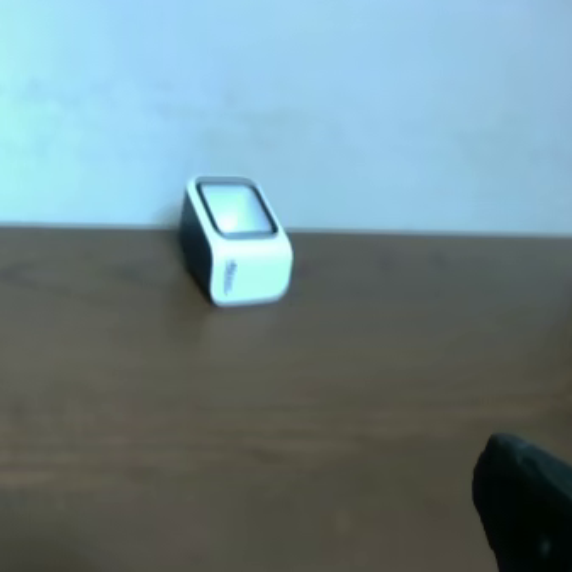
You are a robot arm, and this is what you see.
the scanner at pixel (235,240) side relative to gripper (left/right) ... Right.
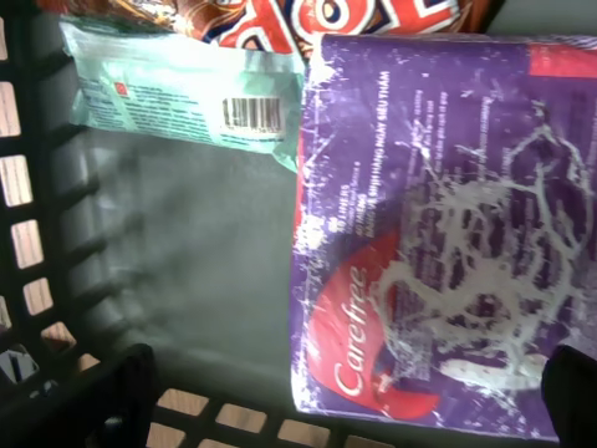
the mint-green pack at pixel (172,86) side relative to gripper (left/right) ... Left.
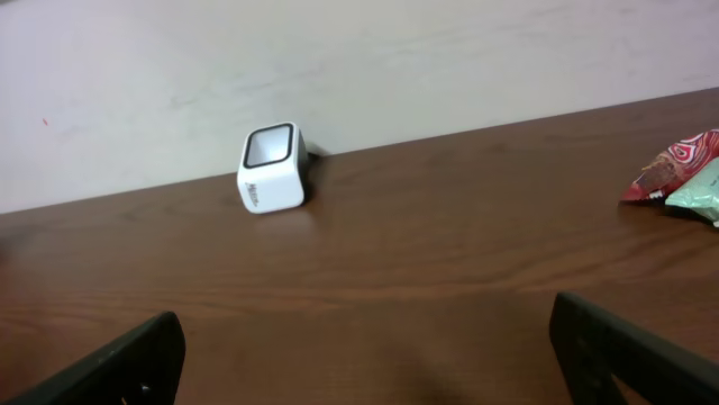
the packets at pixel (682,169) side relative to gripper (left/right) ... Right.
